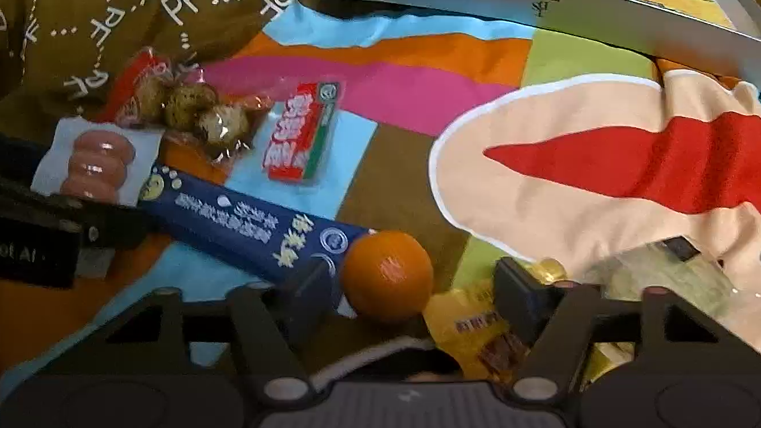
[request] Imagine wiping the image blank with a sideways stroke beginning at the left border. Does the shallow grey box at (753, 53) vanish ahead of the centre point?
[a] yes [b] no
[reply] b
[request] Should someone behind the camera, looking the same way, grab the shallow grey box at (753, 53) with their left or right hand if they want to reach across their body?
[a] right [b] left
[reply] b
